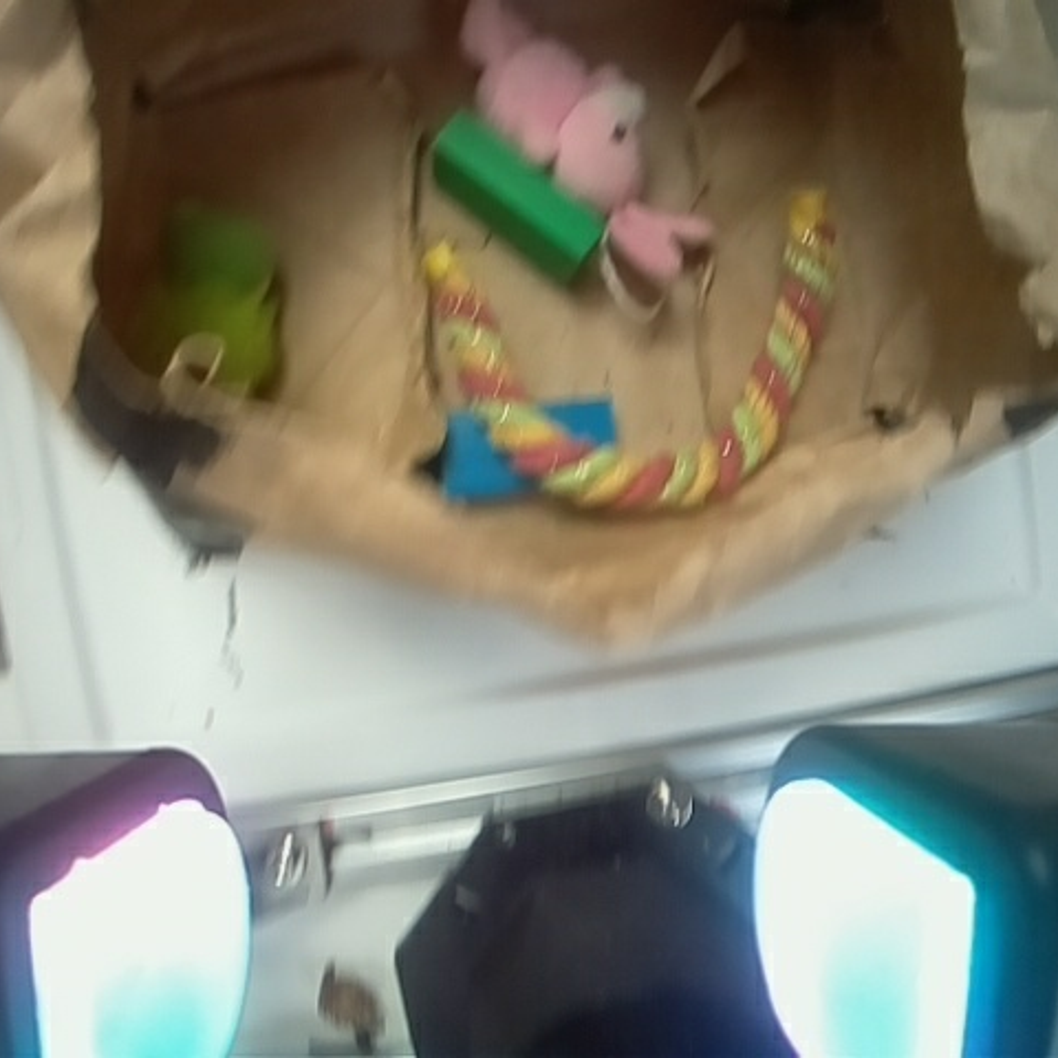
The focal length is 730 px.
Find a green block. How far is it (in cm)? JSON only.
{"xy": [477, 166], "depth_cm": 25.7}
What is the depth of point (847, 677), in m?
0.28
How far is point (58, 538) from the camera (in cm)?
26.1
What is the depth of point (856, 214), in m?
0.28
